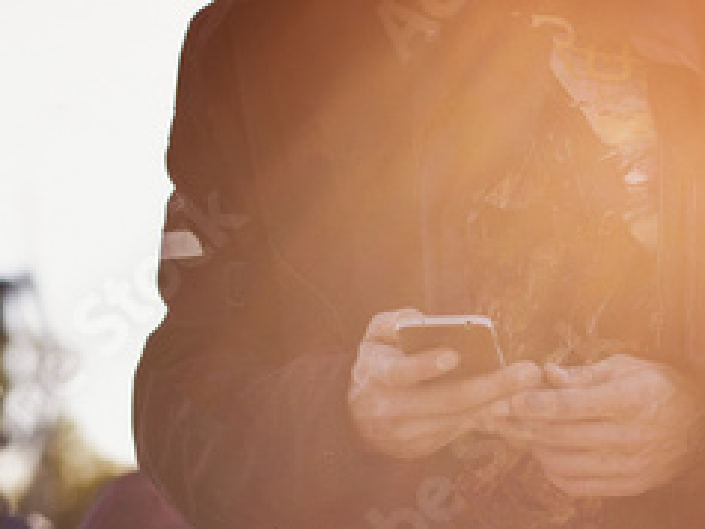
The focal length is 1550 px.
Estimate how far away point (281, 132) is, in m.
1.085
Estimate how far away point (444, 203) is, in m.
1.054
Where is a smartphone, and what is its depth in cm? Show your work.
Position in the image: (453, 337)
Edges: (397, 328), (501, 355)
Size in pixels = √((501 - 397)² + (355 - 328)²) = 107 px
Real size ≈ 6.5 cm
Depth = focal length × real size / size in pixels = 1550 × 6.5 / 107 = 94.2 cm
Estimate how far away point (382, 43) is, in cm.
109.2
